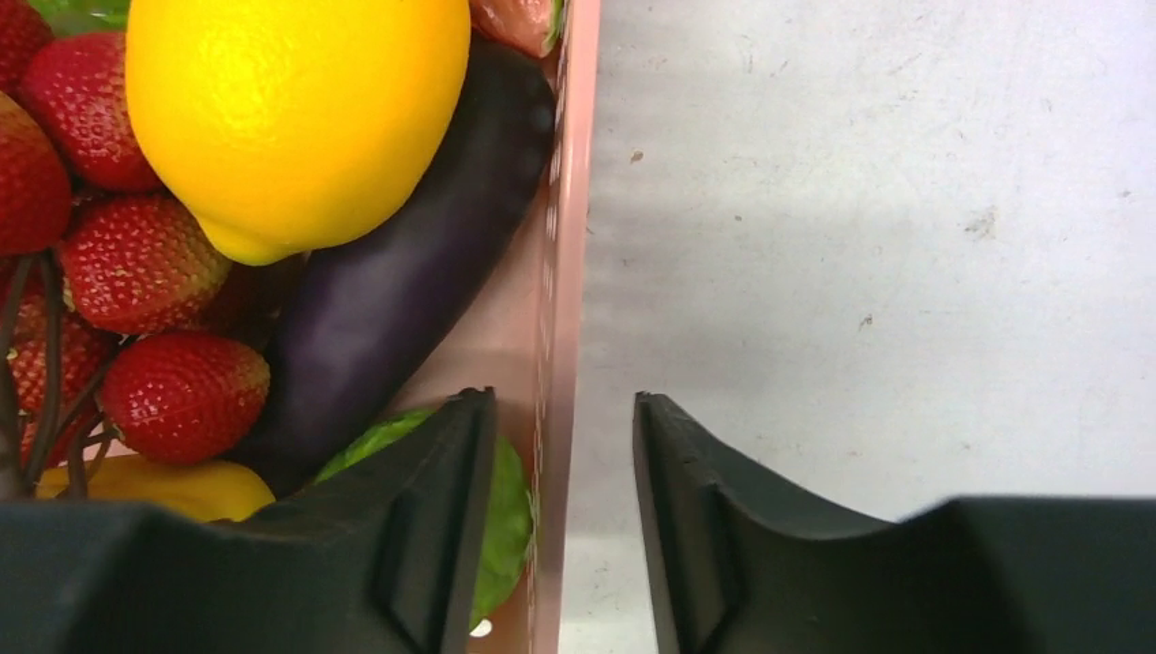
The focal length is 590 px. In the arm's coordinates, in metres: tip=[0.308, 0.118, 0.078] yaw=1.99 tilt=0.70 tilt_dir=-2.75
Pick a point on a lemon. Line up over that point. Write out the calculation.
Lemon: pixel (291, 94)
Where the gripper would land: (561, 398)
Gap right in the image ≈ -0.050 m
Gap up in the image ≈ 0.067 m
Image right, in the arm's axes = (cos(yaw), sin(yaw)) = (cos(1.99), sin(1.99)) = (-0.407, 0.913)
Image up, in the arm's axes = (-sin(yaw), cos(yaw)) = (-0.913, -0.407)
Move = gap right × image right + gap up × image up = -0.050 × (-0.407, 0.913) + 0.067 × (-0.913, -0.407) = (-0.041, -0.073) m
Target = tip + move = (0.308, 0.118) + (-0.041, -0.073) = (0.267, 0.045) m
Length of the move = √((-0.041)² + (-0.073)²) = 0.084 m
Lined up before moving (within 0.02 m)? 0.084 ≥ 0.02, so no
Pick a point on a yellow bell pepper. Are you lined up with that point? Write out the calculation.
Yellow bell pepper: pixel (214, 491)
Where the gripper would land: (561, 398)
Gap right in the image ≈ -0.090 m
Gap up in the image ≈ -0.025 m
Image right, in the arm's axes = (cos(yaw), sin(yaw)) = (cos(1.99), sin(1.99)) = (-0.407, 0.913)
Image up, in the arm's axes = (-sin(yaw), cos(yaw)) = (-0.913, -0.407)
Move = gap right × image right + gap up × image up = -0.090 × (-0.407, 0.913) + (-0.025) × (-0.913, -0.407) = (0.059, -0.072) m
Target = tip + move = (0.308, 0.118) + (0.059, -0.072) = (0.367, 0.046) m
Length of the move = √(0.059² + (-0.072)²) = 0.093 m
Lined up (within 0.02 m)? 0.093 ≥ 0.02, so no
